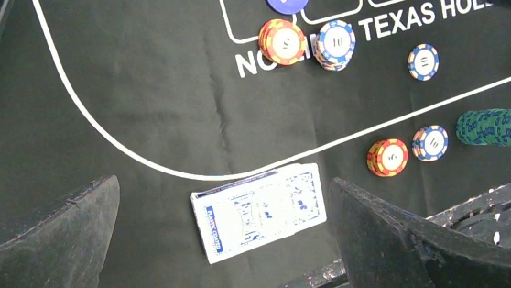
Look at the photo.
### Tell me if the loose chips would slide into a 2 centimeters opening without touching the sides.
no

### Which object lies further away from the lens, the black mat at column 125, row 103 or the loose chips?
the loose chips

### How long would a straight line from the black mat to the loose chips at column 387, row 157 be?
27.6 centimeters

